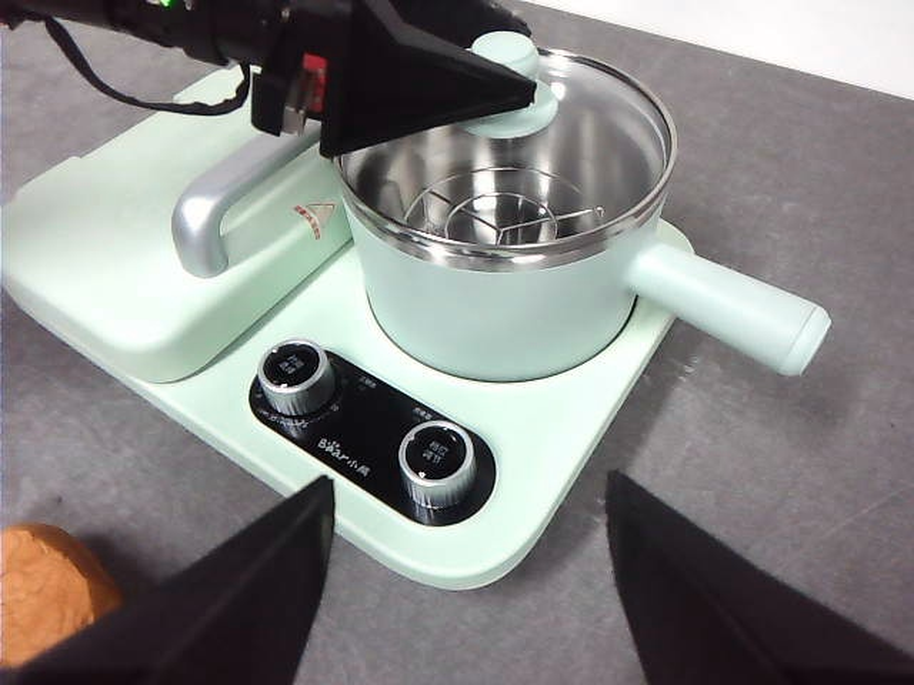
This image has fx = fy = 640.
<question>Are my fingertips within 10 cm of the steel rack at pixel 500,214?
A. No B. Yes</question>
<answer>A.</answer>
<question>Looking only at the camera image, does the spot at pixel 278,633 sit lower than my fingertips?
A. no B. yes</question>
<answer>B.</answer>
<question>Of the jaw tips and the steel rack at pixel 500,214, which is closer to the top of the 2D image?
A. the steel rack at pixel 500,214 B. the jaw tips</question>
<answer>A.</answer>
